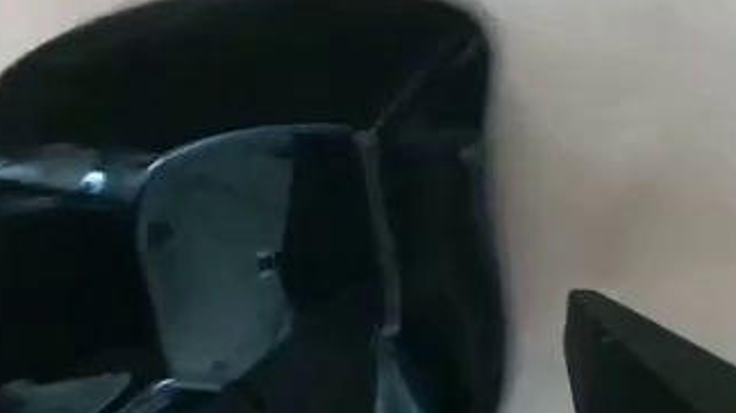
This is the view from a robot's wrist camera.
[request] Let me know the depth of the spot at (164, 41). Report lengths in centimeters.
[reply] 10.4 centimeters
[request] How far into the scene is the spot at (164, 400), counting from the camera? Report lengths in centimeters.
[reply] 11.2 centimeters
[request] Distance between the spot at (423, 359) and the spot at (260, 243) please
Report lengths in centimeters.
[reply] 3.0 centimeters
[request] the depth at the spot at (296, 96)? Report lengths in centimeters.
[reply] 10.2 centimeters
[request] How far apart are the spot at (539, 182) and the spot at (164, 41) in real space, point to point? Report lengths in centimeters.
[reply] 6.1 centimeters
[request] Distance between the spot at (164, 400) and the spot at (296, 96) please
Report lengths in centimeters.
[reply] 5.0 centimeters
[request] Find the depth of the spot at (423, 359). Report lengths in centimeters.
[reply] 11.1 centimeters
